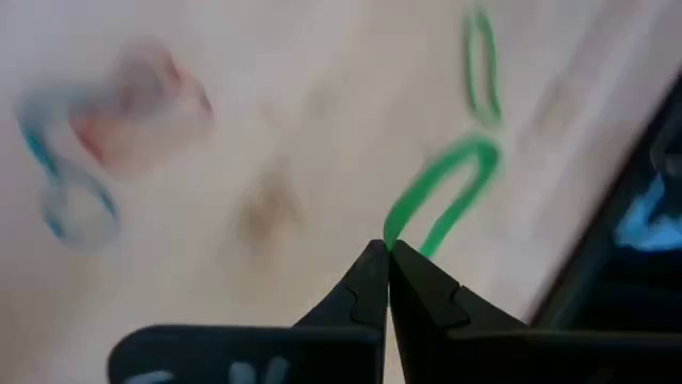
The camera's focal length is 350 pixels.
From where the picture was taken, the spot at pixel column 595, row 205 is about 0.280 m away.
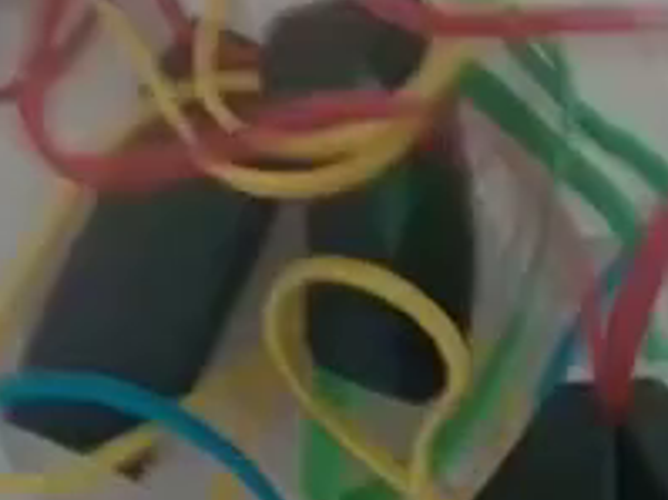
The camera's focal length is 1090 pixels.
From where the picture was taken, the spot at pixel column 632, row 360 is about 0.166 m away.
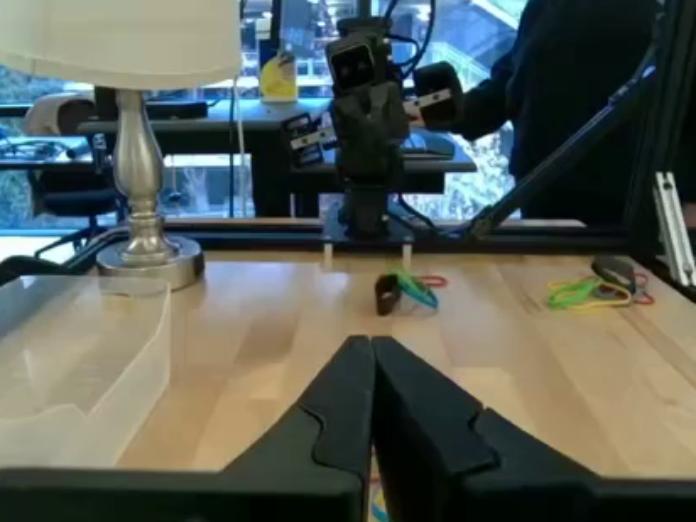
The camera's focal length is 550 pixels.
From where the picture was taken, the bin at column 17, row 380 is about 0.435 m away.
